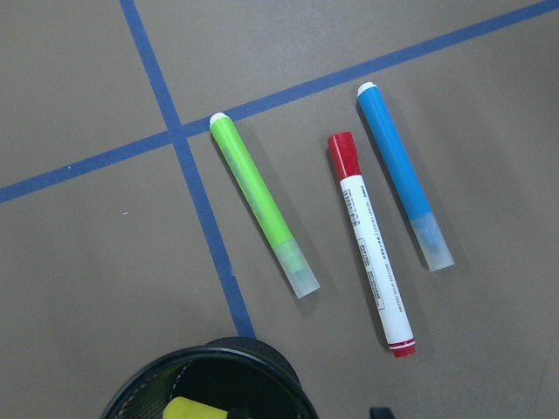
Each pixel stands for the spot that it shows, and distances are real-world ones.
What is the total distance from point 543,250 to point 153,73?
0.958ft

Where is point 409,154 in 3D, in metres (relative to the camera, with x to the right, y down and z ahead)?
(0.089, -0.039, 0.278)

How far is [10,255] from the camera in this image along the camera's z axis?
0.854 ft

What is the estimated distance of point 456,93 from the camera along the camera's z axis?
0.289 meters

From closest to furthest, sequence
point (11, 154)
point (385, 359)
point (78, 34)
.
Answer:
point (385, 359), point (11, 154), point (78, 34)

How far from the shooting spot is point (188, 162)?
0.276 meters

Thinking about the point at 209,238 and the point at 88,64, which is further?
the point at 88,64

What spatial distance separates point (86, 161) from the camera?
0.275 m

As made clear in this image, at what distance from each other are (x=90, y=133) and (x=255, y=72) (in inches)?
4.85

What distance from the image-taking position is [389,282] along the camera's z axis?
9.62 inches

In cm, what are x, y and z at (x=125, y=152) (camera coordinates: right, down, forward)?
(-10.5, -4.0, 27.7)

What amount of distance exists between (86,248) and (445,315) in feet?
0.760

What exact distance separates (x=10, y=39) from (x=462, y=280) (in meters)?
0.360

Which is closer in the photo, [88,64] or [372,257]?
[372,257]

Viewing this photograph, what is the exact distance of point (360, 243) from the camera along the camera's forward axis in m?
0.254

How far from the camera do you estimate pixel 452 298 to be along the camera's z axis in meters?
0.256

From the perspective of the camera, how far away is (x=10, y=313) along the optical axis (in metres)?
0.252

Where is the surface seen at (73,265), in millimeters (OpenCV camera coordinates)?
(-132, 35, 259)

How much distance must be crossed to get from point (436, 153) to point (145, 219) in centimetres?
20.1

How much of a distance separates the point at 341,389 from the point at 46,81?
11.36 inches

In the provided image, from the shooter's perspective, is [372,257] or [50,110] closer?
[372,257]

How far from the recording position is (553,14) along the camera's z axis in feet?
1.003

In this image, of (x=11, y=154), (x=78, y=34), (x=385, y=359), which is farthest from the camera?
(x=78, y=34)
